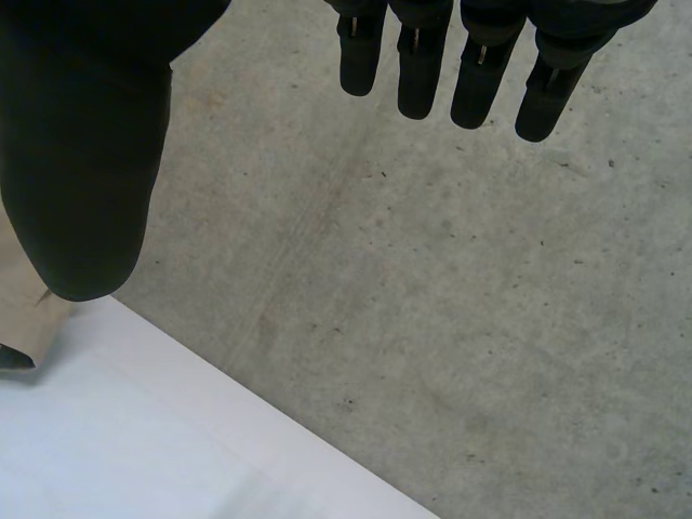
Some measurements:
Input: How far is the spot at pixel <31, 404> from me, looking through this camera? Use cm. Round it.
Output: The spot at pixel <31, 404> sits about 43 cm away.
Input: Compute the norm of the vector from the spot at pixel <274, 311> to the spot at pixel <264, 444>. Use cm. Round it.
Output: ~21 cm
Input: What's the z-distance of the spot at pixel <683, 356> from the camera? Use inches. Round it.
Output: It's about 23 in away.
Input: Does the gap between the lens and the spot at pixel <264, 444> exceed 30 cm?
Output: yes
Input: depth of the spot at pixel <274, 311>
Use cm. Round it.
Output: Looks like 72 cm.
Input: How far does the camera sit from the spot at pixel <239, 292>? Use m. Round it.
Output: That's 0.74 m.
